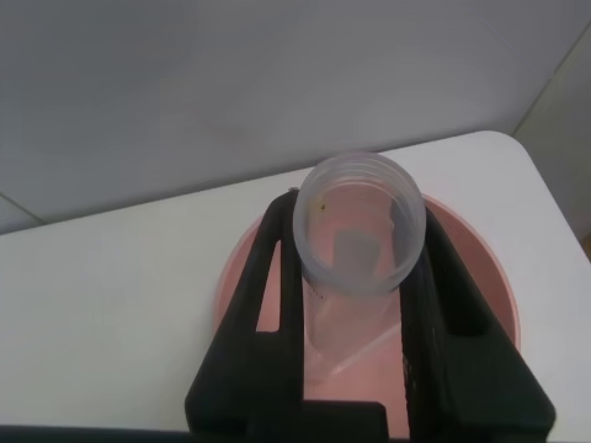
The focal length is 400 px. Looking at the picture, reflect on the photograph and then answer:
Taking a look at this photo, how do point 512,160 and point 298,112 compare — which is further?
point 512,160

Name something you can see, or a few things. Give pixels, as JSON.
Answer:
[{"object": "empty clear test tube", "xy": [358, 228]}, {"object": "pink bowl", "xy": [490, 289]}]

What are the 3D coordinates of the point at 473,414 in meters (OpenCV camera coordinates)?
(0.029, 0.031, 0.062)

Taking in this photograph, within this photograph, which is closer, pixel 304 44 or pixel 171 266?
pixel 304 44

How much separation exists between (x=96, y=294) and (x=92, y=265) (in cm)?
2.3

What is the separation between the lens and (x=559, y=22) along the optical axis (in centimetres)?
24.0

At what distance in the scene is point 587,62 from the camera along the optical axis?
0.916 ft

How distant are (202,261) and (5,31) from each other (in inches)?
6.61

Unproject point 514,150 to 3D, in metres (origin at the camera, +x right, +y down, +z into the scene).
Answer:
(0.178, -0.057, 0.315)

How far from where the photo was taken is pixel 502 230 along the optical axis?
0.28 metres

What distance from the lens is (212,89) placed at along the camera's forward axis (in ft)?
0.77

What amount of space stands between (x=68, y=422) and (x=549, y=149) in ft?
1.52

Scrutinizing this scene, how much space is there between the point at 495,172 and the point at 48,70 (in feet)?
0.98

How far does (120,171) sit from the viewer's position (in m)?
0.28

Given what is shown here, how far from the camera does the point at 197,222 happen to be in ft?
1.00

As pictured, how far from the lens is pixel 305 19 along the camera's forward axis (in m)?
0.20

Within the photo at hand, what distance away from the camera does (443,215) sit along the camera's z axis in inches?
8.49

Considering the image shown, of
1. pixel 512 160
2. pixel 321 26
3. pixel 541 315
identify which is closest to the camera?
pixel 321 26
